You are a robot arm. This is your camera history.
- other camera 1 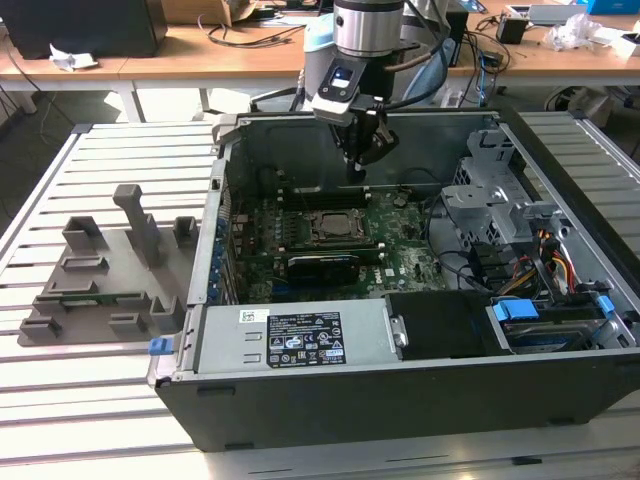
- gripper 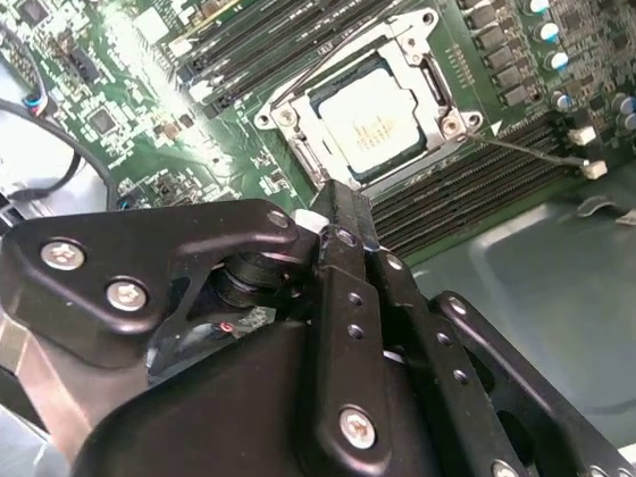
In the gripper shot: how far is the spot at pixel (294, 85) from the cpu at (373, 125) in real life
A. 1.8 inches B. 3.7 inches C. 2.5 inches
A
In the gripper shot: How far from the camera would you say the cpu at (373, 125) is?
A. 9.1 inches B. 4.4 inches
A
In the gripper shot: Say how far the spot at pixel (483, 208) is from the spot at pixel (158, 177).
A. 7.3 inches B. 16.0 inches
A
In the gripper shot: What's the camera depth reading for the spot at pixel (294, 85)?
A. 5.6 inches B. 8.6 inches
B
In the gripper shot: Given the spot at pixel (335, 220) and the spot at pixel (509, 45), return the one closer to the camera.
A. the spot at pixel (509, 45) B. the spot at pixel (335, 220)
B
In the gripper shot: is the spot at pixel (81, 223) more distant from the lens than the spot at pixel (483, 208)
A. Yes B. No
B
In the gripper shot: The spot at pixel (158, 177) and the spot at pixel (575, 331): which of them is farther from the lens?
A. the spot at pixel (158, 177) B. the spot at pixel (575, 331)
A
